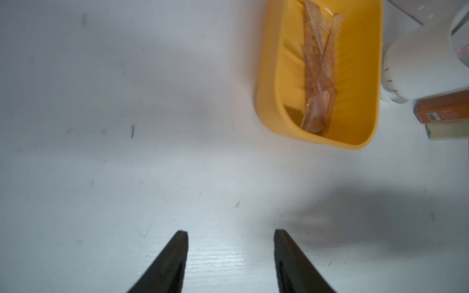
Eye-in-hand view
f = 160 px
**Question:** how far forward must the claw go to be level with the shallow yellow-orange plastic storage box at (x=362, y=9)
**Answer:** 0.252 meters or so.

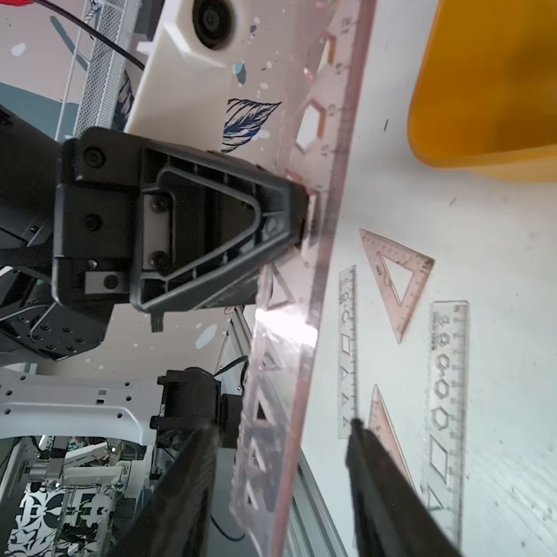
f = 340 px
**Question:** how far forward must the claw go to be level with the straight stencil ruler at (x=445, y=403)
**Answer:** 0.099 meters or so.

